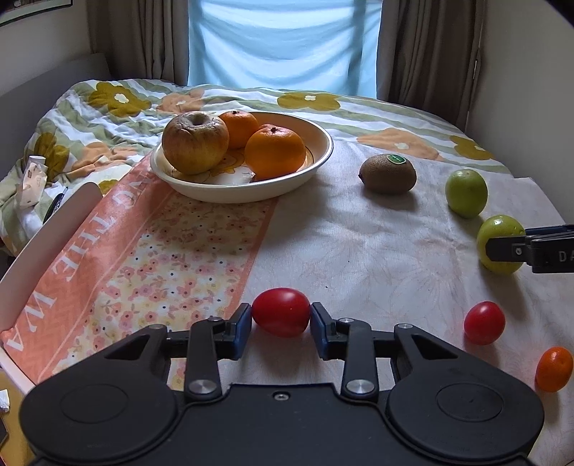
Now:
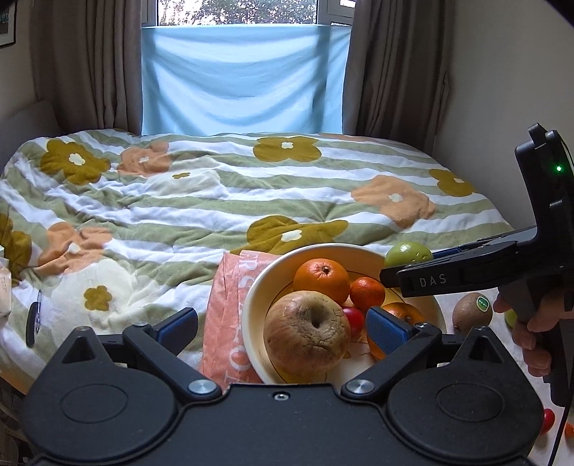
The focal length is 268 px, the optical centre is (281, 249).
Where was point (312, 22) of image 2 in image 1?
out of view
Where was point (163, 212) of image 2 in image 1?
hidden
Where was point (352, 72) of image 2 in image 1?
[384, 42]
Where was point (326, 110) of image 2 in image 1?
[361, 78]
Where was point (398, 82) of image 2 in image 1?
[431, 55]
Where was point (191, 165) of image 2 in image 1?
[218, 107]
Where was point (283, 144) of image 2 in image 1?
[307, 97]
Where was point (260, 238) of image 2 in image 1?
hidden
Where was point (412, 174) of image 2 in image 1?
[430, 135]
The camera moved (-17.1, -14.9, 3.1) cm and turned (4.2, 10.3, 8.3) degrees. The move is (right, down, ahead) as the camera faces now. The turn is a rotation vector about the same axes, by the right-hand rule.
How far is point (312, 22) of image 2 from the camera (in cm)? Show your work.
Same point in image 1: out of view, so can't triangulate
Depth by eye ~ 102.8 cm
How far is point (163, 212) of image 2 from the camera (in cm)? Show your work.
Same point in image 1: hidden, so can't triangulate
Depth by eye ~ 71.0 cm
